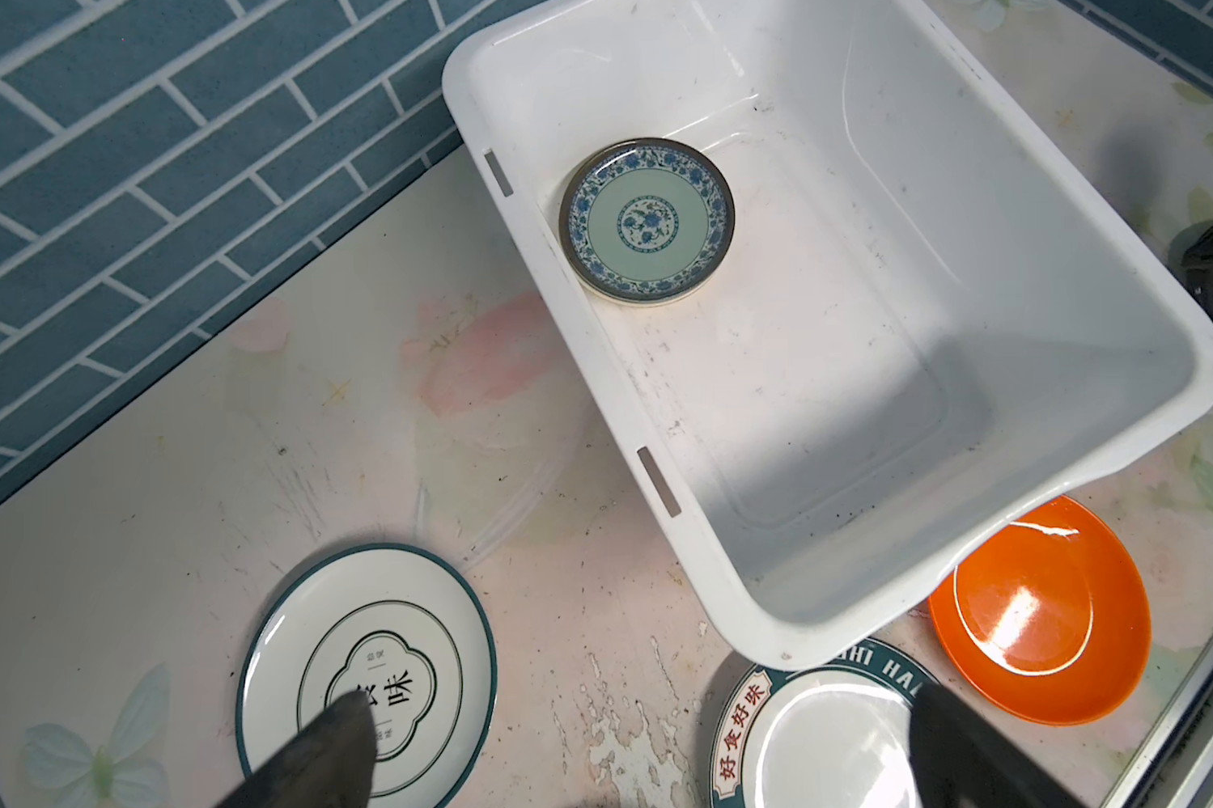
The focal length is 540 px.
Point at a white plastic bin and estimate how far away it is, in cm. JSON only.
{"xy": [850, 370], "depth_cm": 44.8}
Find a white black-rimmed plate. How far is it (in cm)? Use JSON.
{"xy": [387, 623], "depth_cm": 40.0}
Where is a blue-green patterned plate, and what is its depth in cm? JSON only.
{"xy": [646, 219], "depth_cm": 47.4}
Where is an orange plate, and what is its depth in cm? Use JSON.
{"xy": [1042, 615], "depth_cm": 39.4}
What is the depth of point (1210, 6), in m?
0.54
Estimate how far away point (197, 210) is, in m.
0.41
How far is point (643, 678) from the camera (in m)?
0.39
